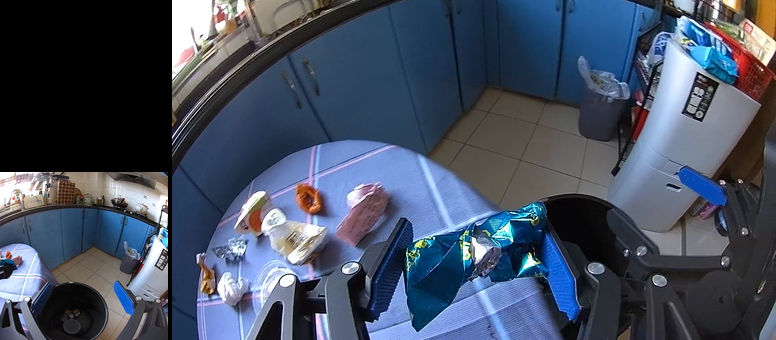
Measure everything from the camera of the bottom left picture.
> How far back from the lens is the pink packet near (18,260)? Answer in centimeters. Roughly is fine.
21
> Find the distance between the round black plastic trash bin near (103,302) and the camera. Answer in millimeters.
207
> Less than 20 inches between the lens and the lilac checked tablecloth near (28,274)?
Yes.
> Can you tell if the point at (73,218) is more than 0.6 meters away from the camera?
Yes.
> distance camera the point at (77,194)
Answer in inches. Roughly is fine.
48
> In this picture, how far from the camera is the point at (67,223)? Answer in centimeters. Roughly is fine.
83
